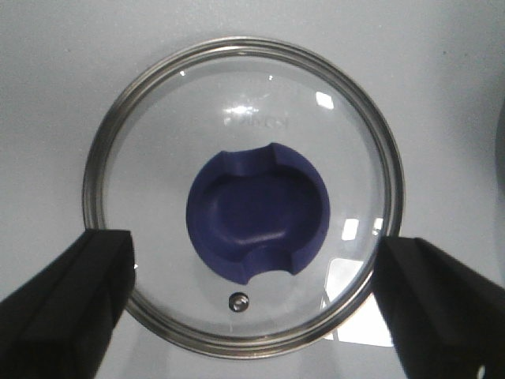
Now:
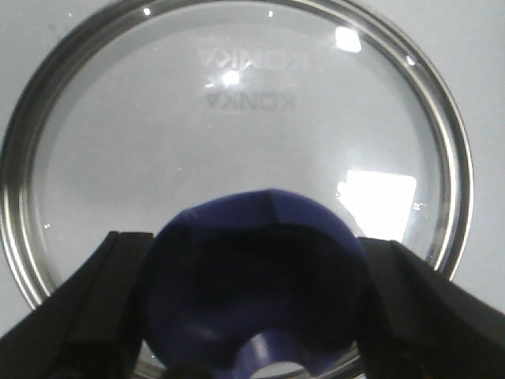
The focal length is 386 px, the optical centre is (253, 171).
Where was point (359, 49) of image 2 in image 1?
[334, 91]
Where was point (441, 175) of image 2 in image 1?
[393, 179]
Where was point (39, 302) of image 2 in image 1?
hidden
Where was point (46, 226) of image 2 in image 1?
[116, 199]
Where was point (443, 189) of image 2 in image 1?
[395, 189]
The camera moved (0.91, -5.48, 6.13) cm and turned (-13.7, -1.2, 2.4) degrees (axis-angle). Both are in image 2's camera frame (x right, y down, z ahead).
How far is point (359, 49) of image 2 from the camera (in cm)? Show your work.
Match in image 1: (334, 91)
Lens distortion: small
With the camera's turn undone = (334, 91) rotated by (13.7, 1.2, -2.4) degrees = (344, -17)
Shift in y = -17 - 49 = -66 px
Pixels from centre = -17 - 171 = -188 px
Depth = (focal length * move down - pixels from centre * move ahead) / shift = (386 * (-5.48) - (-188) * 6.13) / (-66) = (-2115.28 - (-1152.44)) / (-66) = -962.84 / (-66) = 14.6 cm
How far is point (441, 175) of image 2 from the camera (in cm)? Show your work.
Match in image 1: (393, 179)
Lens distortion: small
With the camera's turn undone = (393, 179) rotated by (13.7, 1.2, -2.4) degrees = (404, 79)
Shift in y = 79 - 175 = -96 px
Pixels from centre = 79 - 171 = -92 px
Depth = (focal length * move down - pixels from centre * move ahead) / shift = (386 * (-5.48) - (-92) * 6.13) / (-96) = (-2115.28 - (-563.96)) / (-96) = -1551.32 / (-96) = 16.2 cm
